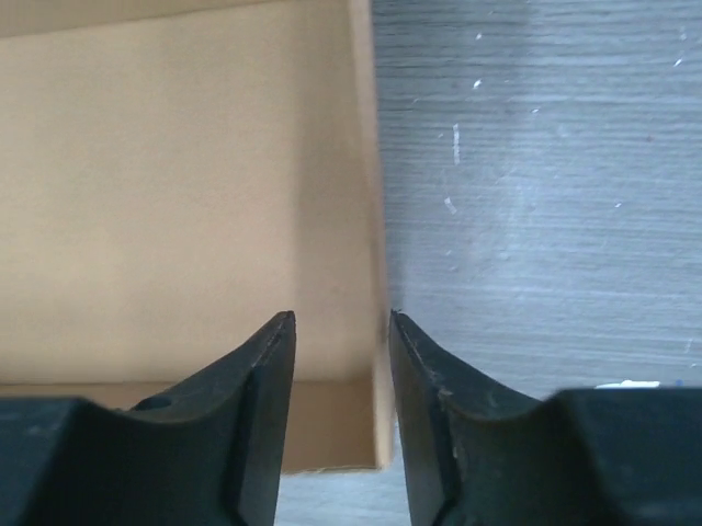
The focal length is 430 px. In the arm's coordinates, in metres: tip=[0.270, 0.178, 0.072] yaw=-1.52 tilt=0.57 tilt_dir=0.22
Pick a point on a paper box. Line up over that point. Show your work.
Paper box: pixel (191, 196)
Going straight down, the gripper lands at: (354, 265)
Offset right in the picture ≈ -0.078 m
Offset up in the picture ≈ 0.033 m
Picture right, in the arm's axes = (cos(yaw), sin(yaw)) = (cos(-1.52), sin(-1.52)) = (0.051, -0.999)
Picture up, in the arm's axes = (-sin(yaw), cos(yaw)) = (0.999, 0.051)
Move = offset right × picture right + offset up × picture up = -0.078 × (0.051, -0.999) + 0.033 × (0.999, 0.051) = (0.029, 0.080) m
Target = tip + move = (0.270, 0.178) + (0.029, 0.080) = (0.299, 0.258) m
Distance to move = √(0.029² + 0.080²) = 0.085 m
Already lined up (within 0.02 m)? 0.085 ≥ 0.02, so no
